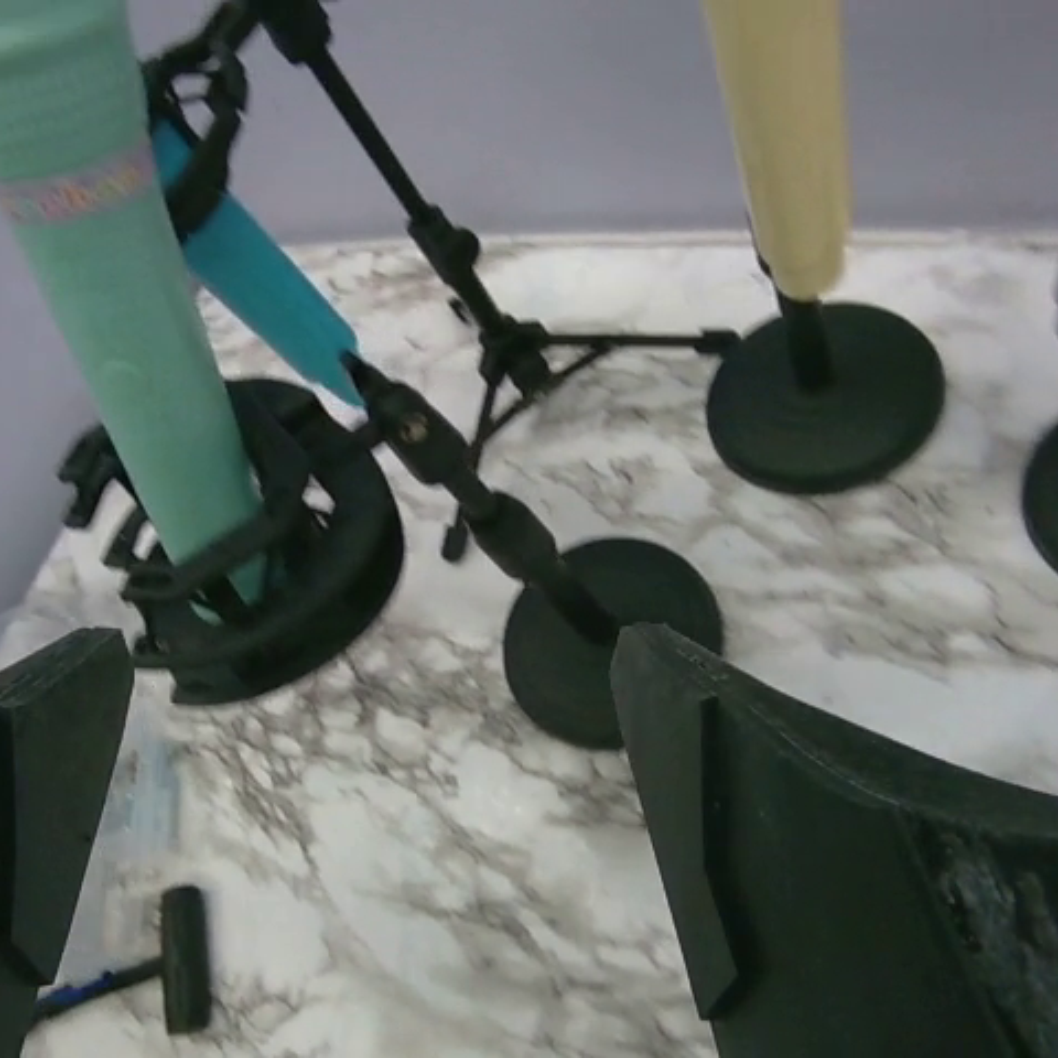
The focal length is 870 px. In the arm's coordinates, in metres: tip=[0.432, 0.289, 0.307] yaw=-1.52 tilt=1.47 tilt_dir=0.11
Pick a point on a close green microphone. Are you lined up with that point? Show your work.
Close green microphone: pixel (29, 82)
Spot straight below the gripper: (715, 911)
Gap right in the image ≈ -0.031 m
Gap up in the image ≈ 0.092 m
Image right, in the arm's axes = (cos(yaw), sin(yaw)) = (cos(-1.52), sin(-1.52)) = (0.051, -0.999)
Image up, in the arm's axes = (-sin(yaw), cos(yaw)) = (0.999, 0.051)
Move = gap right × image right + gap up × image up = -0.031 × (0.051, -0.999) + 0.092 × (0.999, 0.051) = (0.090, 0.036) m
Goal = tip + move = (0.432, 0.289) + (0.090, 0.036) = (0.522, 0.325) m
Length of the move = √(0.090² + 0.036²) = 0.097 m
Lined up (within 0.02 m)? 0.097 ≥ 0.02, so no
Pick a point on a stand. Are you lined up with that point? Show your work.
Stand: pixel (827, 397)
Spot straight below the gripper: (715, 911)
Gap right in the image ≈ 0.103 m
Gap up in the image ≈ 0.220 m
Image right, in the arm's axes = (cos(yaw), sin(yaw)) = (cos(-1.52), sin(-1.52)) = (0.051, -0.999)
Image up, in the arm's axes = (-sin(yaw), cos(yaw)) = (0.999, 0.051)
Move = gap right × image right + gap up × image up = 0.103 × (0.051, -0.999) + 0.220 × (0.999, 0.051) = (0.225, -0.092) m
Goal = tip + move = (0.432, 0.289) + (0.225, -0.092) = (0.657, 0.197) m
Length of the move = √(0.225² + (-0.092)²) = 0.243 m
Lined up (within 0.02 m)? 0.243 ≥ 0.02, so no
